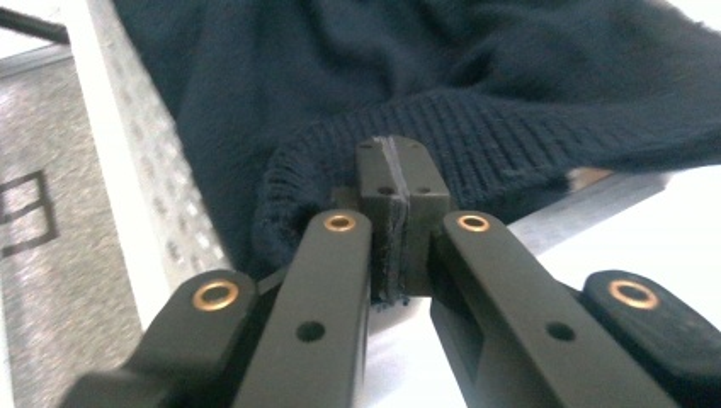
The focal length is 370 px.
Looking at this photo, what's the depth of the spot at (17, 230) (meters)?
0.845

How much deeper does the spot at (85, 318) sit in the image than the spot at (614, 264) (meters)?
0.595

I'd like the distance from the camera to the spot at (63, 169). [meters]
0.921

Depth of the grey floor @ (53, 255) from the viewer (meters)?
0.825

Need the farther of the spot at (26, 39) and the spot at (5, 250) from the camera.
spot at (26, 39)

